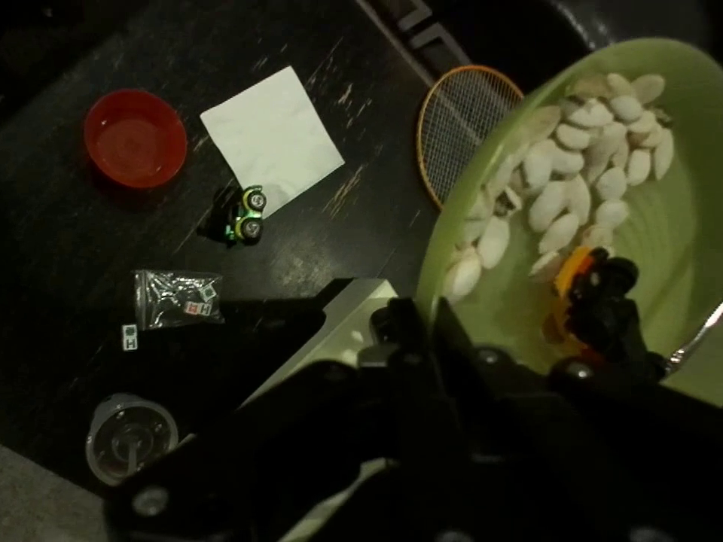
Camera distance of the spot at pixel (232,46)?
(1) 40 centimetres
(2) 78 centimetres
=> (2) 78 centimetres
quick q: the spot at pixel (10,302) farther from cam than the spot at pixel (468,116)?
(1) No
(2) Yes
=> (1) No
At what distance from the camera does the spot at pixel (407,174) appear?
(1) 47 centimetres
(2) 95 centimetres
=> (2) 95 centimetres
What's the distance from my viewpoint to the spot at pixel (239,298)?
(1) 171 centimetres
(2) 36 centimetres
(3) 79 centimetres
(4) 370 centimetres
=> (3) 79 centimetres
